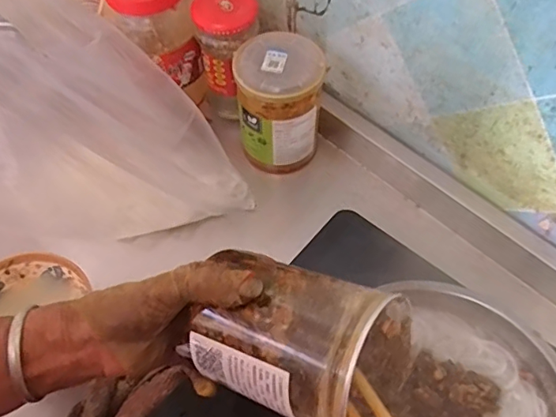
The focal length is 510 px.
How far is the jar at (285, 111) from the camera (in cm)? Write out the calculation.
Edge pixels: (278, 31), (278, 173)
True size ≈ 14.8 cm
Apparent size = 173 - 31 = 142 px
Distance = focal length · true size / apparent size = 510 · 14.8 / 142 = 53.2 cm
